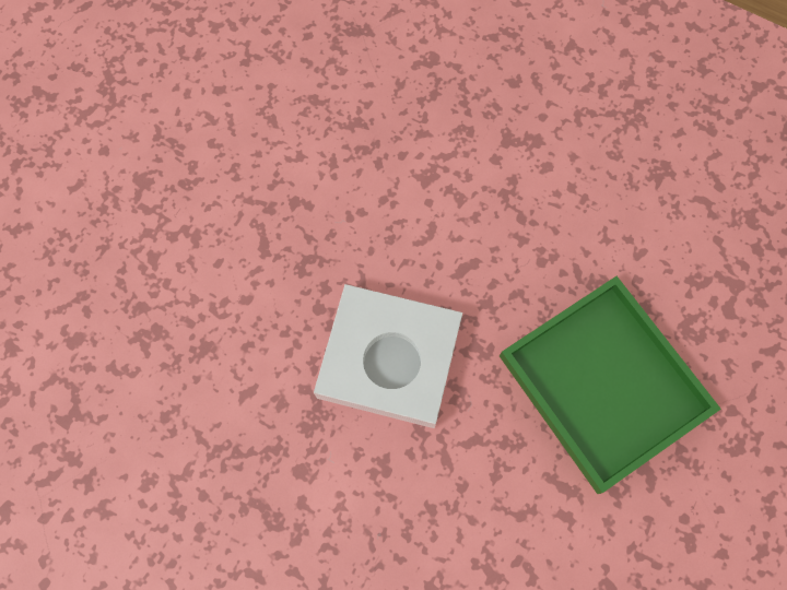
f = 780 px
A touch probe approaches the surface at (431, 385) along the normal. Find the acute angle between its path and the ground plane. 90°
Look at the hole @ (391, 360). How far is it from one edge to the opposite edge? 3.6 centimeters
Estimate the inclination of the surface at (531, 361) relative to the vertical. 90°
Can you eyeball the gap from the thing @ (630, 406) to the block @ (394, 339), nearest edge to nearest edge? 2.9 centimeters
